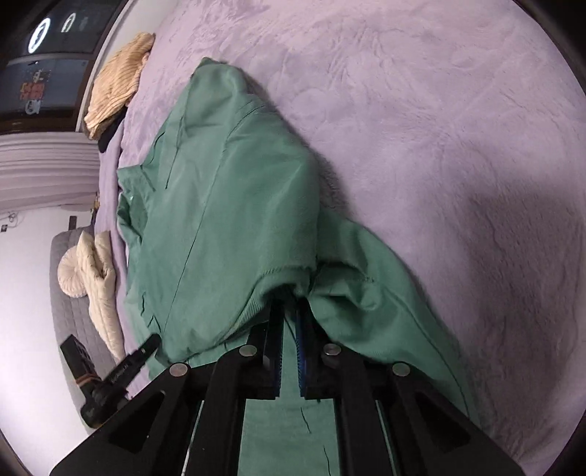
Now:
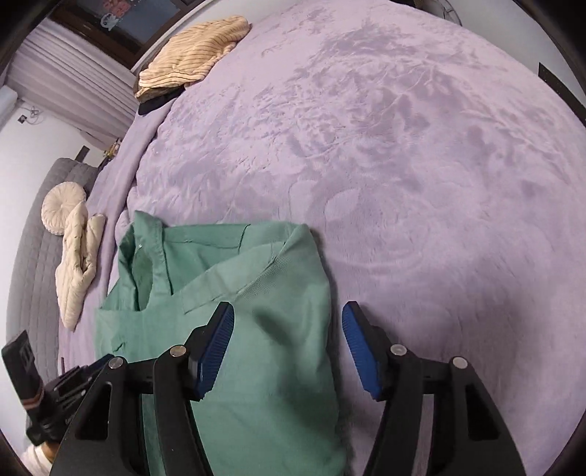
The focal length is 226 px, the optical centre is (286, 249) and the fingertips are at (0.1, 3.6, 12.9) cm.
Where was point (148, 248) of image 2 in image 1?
[133, 182]
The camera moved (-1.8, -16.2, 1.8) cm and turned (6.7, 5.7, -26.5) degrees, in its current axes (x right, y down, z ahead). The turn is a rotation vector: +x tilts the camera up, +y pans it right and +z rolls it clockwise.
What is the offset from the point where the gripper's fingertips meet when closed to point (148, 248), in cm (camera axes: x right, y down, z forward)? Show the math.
Same point in image 1: (133, 182)
Lens distortion: too large to triangulate
Estimated depth: about 24.2 cm
Right of the camera: about -17.2 cm
Down from the camera: about -0.2 cm
From the fingertips = (right, down, depth) - fingertips = (-17.2, -0.2, 24.2) - (0.1, 3.6, 12.9) = (-17.3, -3.8, 11.3) cm
Would closing now pinch that exact spot? no
